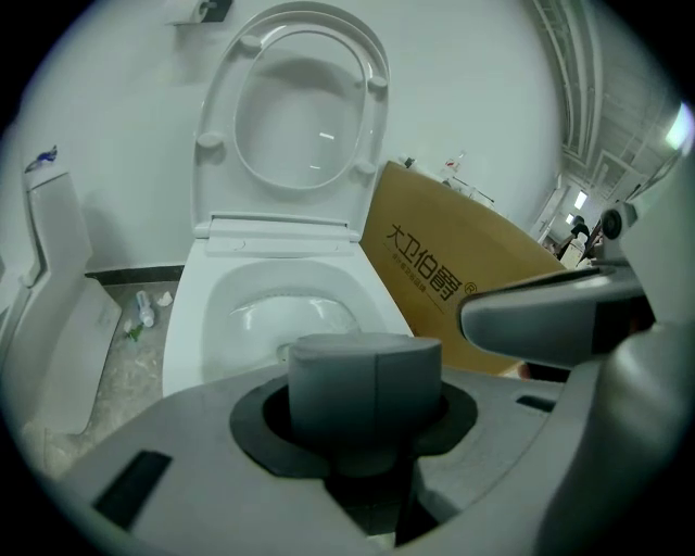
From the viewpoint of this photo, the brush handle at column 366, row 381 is 5.6 cm away.
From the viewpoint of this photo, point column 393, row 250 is 61.4 cm away.
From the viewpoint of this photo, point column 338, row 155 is 31.4 cm away.
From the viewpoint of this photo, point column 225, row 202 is 25.5 cm away.
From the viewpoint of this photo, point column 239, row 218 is 28.5 cm away.
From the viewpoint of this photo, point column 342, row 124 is 28.5 cm away.
